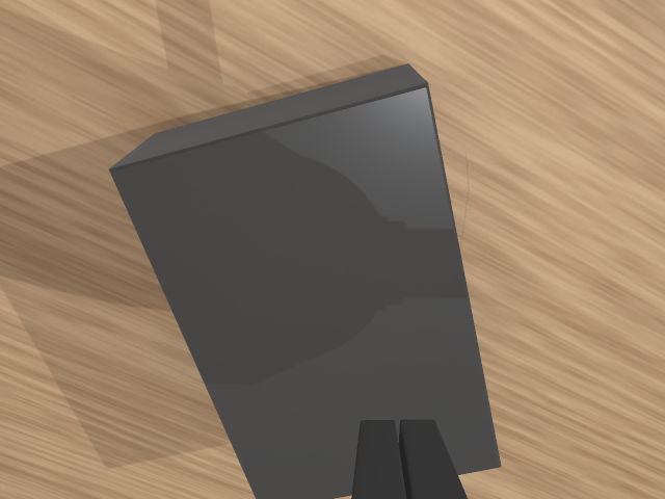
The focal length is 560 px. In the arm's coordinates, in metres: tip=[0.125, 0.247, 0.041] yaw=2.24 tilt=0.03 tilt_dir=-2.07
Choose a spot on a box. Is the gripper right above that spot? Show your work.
Box: at (316, 277)
Spot straight below the gripper: (371, 272)
Error right in the image ≈ -0.015 m
Error up in the image ≈ -0.002 m
Image right, in the arm's axes = (cos(yaw), sin(yaw)) = (cos(2.24), sin(2.24)) = (-0.620, 0.784)
Image up, in the arm's axes = (-sin(yaw), cos(yaw)) = (-0.784, -0.620)
Move = error right × image right + error up × image up = -0.015 × (-0.620, 0.784) + (-0.002) × (-0.784, -0.620) = (0.011, -0.011) m
Target = tip + move = (0.125, 0.247) + (0.011, -0.011) = (0.136, 0.236) m
Length of the move = √(0.011² + (-0.011)²) = 0.016 m
Lined up (within 0.02 m)? 0.016 < 0.02, so yes
